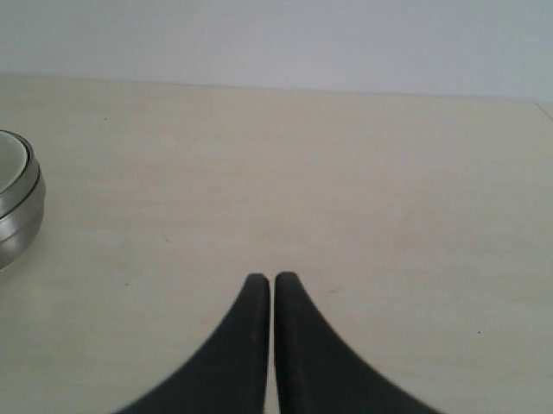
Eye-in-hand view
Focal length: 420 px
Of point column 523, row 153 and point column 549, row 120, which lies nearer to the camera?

Point column 523, row 153

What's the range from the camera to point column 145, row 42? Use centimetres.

63.6 cm

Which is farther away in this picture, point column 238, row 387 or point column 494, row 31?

Point column 494, row 31

